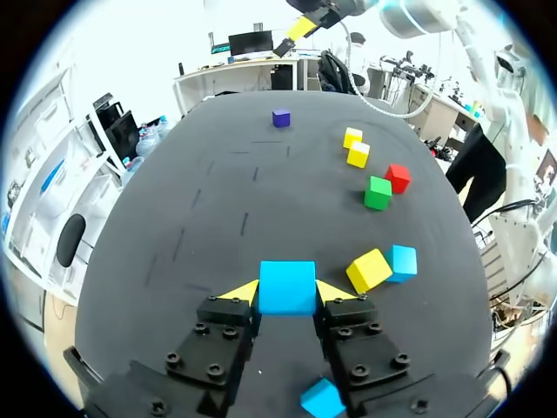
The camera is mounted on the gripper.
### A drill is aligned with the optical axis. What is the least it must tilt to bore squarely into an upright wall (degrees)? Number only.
53

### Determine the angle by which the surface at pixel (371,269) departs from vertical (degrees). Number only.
89

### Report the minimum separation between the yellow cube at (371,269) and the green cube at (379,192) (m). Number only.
0.080

